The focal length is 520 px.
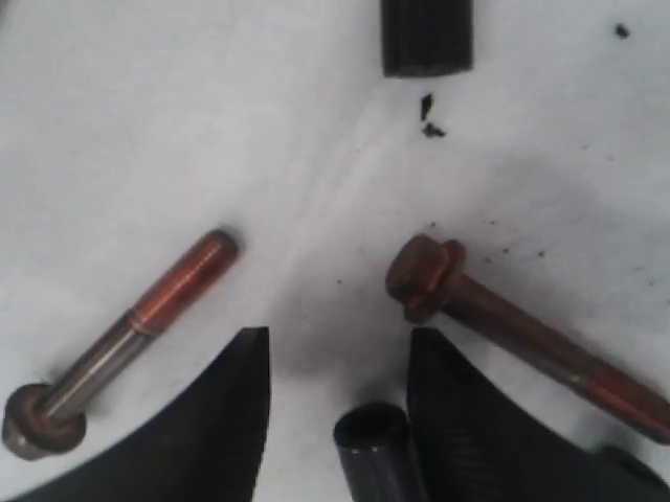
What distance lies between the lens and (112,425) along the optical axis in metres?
0.136

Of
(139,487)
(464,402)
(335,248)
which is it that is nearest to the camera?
(139,487)

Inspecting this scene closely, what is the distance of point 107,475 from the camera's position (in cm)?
6.4

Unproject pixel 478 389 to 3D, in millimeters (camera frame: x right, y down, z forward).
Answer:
(24, 27, 88)

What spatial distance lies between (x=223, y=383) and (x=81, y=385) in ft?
0.184

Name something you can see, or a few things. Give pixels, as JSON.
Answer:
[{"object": "black sleeve", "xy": [372, 451]}, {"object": "white table", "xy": [158, 126]}]

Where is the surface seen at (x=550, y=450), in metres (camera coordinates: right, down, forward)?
(0.029, 0.030, 0.070)

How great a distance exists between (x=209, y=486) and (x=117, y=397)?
78 millimetres

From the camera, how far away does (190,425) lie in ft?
0.252

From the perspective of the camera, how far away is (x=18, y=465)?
14.0 cm

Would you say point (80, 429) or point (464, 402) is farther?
point (80, 429)

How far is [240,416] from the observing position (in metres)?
0.088

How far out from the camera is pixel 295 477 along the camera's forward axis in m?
0.136

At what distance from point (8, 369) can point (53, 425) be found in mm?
20

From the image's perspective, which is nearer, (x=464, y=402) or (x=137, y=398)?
(x=464, y=402)

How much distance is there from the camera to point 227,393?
0.282ft

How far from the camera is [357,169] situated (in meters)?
0.123
